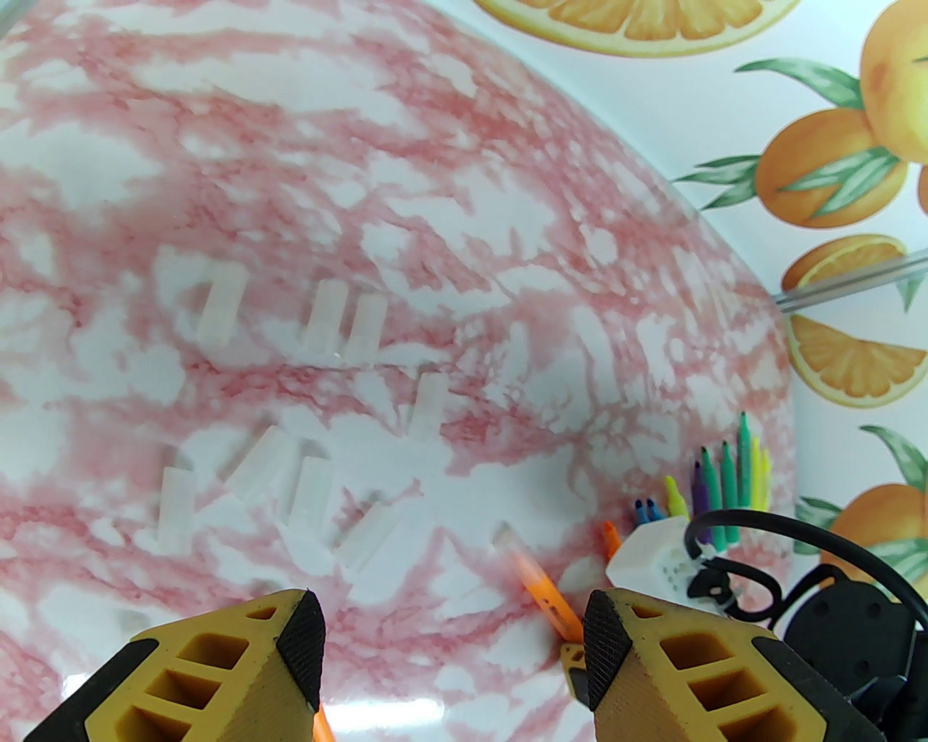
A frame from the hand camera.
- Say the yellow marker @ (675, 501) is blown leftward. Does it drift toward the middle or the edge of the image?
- the middle
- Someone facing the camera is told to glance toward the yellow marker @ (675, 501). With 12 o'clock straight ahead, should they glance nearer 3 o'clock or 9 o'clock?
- 9 o'clock
